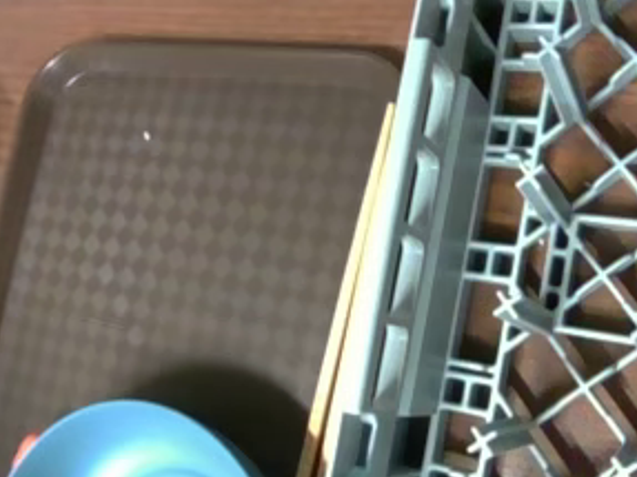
Operator: Tell me which of point x=123, y=149 and point x=598, y=56 is more distant from the lens. Reply in plain English.
Robot: When point x=123, y=149 and point x=598, y=56 are compared by camera distance, the farther is point x=123, y=149.
Operator: Which one is farther, camera-wise: point x=440, y=469 or point x=123, y=447? Reply in plain English.
Robot: Of point x=440, y=469 and point x=123, y=447, the more distant from the viewpoint is point x=123, y=447.
Operator: Point x=220, y=18 or point x=342, y=338, which one's closer? Reply in plain English.
Robot: Comparing point x=342, y=338 with point x=220, y=18, the nearer to the camera is point x=342, y=338.
Operator: For the log: distance between point x=123, y=447 and point x=598, y=56 in cm? No need to be exact. Reply in plain English.
Robot: A string stretched from point x=123, y=447 to point x=598, y=56 would measure 34 centimetres.
Operator: Camera-to-point x=269, y=43 range in cm? No need to be exact. Reply in plain English.
Robot: The range from the camera to point x=269, y=43 is 47 centimetres.
Operator: What is the distance between point x=440, y=469 and point x=269, y=43, measured point to point in cm? No need to be exact. Reply in plain English.
Robot: The 3D distance between point x=440, y=469 and point x=269, y=43 comes to 28 centimetres.
